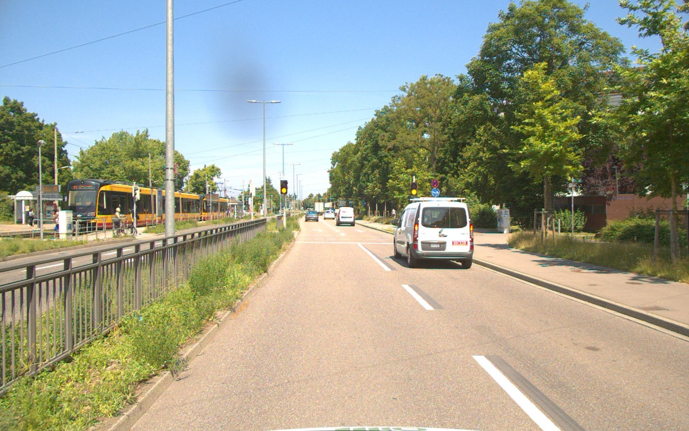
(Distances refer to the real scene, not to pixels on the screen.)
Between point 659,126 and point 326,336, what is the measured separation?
9.42 metres

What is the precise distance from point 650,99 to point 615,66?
1.14 metres

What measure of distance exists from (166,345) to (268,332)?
2.26 metres

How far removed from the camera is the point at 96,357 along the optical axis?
5215 millimetres

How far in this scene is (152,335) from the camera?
17.2 feet

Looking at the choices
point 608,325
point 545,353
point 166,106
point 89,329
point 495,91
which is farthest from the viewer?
point 495,91

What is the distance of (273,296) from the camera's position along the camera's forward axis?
10.2 metres

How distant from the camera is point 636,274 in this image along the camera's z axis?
12.6m

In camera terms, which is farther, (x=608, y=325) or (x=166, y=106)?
(x=166, y=106)

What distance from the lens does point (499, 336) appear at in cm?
716

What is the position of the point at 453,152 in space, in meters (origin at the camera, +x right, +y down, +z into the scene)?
(11.40, -6.29, 63.80)

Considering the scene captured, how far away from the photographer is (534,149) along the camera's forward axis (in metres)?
20.3

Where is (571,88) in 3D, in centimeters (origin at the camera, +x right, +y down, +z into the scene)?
(1290, -682, 3374)

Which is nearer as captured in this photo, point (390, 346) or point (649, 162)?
point (390, 346)

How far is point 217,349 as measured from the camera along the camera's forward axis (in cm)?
636

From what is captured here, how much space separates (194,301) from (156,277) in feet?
2.13

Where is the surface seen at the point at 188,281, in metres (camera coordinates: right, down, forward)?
(-2.83, 1.16, 10.17)

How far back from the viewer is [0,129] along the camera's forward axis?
241 ft

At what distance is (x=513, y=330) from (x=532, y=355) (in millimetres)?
1334

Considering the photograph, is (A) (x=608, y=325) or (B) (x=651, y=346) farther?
(A) (x=608, y=325)

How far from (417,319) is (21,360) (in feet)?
16.5

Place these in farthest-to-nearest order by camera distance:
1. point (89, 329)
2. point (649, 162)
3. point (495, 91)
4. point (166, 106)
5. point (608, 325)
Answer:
point (495, 91) → point (649, 162) → point (166, 106) → point (608, 325) → point (89, 329)

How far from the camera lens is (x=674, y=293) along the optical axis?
993 cm
